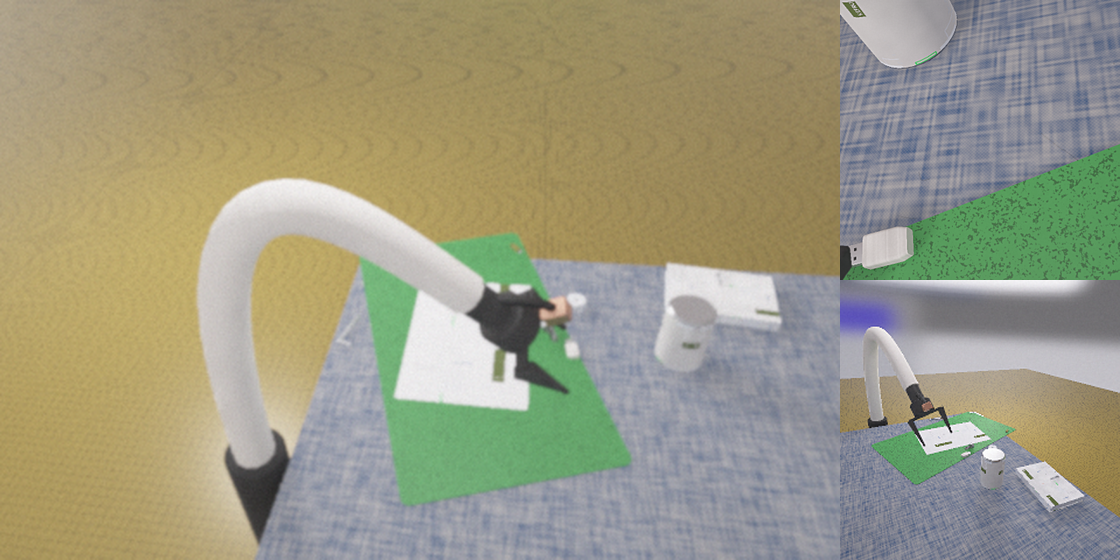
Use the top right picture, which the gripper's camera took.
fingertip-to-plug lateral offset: Left by 7 cm
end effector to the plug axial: 9 cm
